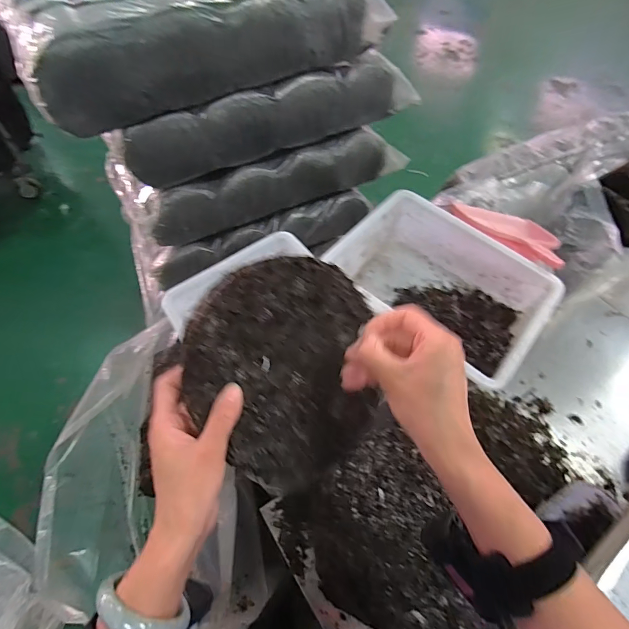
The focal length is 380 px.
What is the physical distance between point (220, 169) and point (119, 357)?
576 millimetres

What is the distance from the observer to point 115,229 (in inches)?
88.62

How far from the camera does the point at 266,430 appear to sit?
0.340m

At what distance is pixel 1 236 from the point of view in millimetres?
2253

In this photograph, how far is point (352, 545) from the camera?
0.396 m

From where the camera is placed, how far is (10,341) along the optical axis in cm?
220.8

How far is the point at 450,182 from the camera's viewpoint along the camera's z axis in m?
1.184

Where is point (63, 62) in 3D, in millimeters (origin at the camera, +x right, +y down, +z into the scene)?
(-458, -460, 695)

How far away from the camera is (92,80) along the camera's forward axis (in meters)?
0.739

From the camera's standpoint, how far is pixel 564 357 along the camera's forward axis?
0.918 m

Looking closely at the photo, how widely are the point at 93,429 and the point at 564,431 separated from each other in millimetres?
1086

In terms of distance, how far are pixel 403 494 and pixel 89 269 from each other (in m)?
2.418

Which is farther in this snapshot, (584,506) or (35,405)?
(35,405)

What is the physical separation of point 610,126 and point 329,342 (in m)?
1.472

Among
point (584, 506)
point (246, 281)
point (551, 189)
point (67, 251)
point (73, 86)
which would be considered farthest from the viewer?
point (67, 251)

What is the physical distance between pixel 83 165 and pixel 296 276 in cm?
264.6

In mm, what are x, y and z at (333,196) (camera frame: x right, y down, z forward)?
(67, -429, 1376)

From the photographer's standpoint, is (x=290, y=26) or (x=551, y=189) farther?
(x=551, y=189)

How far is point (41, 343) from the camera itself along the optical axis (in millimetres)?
2239

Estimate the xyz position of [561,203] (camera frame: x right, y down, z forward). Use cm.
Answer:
(68.4, -30.6, 105.3)

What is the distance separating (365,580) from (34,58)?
1033 millimetres

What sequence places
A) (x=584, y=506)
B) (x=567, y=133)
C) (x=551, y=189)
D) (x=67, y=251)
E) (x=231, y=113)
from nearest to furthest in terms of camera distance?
(x=584, y=506), (x=231, y=113), (x=551, y=189), (x=567, y=133), (x=67, y=251)

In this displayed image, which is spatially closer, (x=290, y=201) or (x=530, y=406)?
(x=530, y=406)
